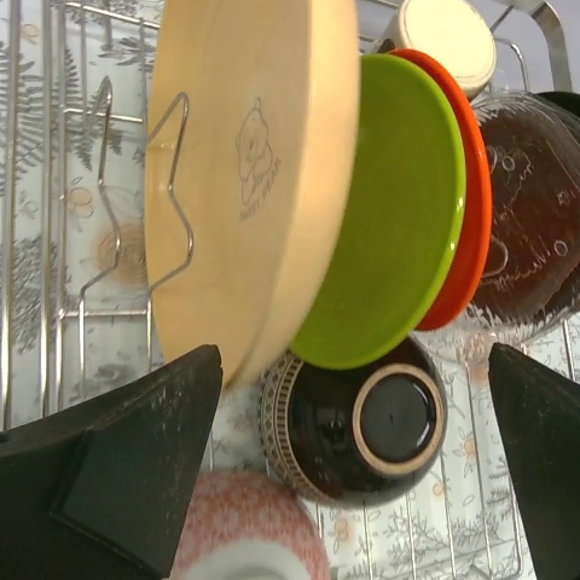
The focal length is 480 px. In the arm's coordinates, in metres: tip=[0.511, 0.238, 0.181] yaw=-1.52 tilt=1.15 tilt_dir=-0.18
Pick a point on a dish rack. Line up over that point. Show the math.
Dish rack: at (70, 311)
Going straight down, the gripper lands at: (241, 378)
Gap right in the image: about -0.094 m
Gap up in the image: about 0.034 m
Image right, in the arm's axes = (cos(yaw), sin(yaw)) = (cos(-1.52), sin(-1.52)) = (0.051, -0.999)
Image up, in the arm's axes = (-sin(yaw), cos(yaw)) = (0.999, 0.051)
Move = gap right * image right + gap up * image up = -0.094 * (0.051, -0.999) + 0.034 * (0.999, 0.051) = (0.029, 0.096) m
Target = tip + move = (0.511, 0.238) + (0.029, 0.096) = (0.540, 0.334) m
Distance to move = sqrt(0.029^2 + 0.096^2) = 0.100 m
Lined up before moving (within 0.02 m)? 0.100 >= 0.02, so no
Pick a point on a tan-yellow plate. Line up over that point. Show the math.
Tan-yellow plate: at (288, 206)
Going straight down, the gripper lands at: (241, 378)
Gap right in the image: about -0.032 m (measured parallel to the ground, though from here the point appears right of the landing spot)
Gap up in the image: about 0.033 m
Image right, in the arm's axes = (cos(yaw), sin(yaw)) = (cos(-1.52), sin(-1.52)) = (0.051, -0.999)
Image up, in the arm's axes = (-sin(yaw), cos(yaw)) = (0.999, 0.051)
Move = gap right * image right + gap up * image up = -0.032 * (0.051, -0.999) + 0.033 * (0.999, 0.051) = (0.031, 0.034) m
Target = tip + move = (0.511, 0.238) + (0.031, 0.034) = (0.542, 0.272) m
Distance to move = sqrt(0.031^2 + 0.034^2) = 0.046 m
Lined up before moving (within 0.02 m)? 0.046 >= 0.02, so no
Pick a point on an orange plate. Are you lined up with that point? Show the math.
Orange plate: at (464, 274)
Going straight down, the gripper lands at: (241, 378)
Gap right in the image: about 0.075 m
Gap up in the image: about 0.044 m
Image right, in the arm's axes = (cos(yaw), sin(yaw)) = (cos(-1.52), sin(-1.52)) = (0.051, -0.999)
Image up, in the arm's axes = (-sin(yaw), cos(yaw)) = (0.999, 0.051)
Move = gap right * image right + gap up * image up = 0.075 * (0.051, -0.999) + 0.044 * (0.999, 0.051) = (0.048, -0.073) m
Target = tip + move = (0.511, 0.238) + (0.048, -0.073) = (0.559, 0.165) m
Distance to move = sqrt(0.048^2 + (-0.073)^2) = 0.087 m
Lined up (within 0.02 m)? 0.087 >= 0.02, so no
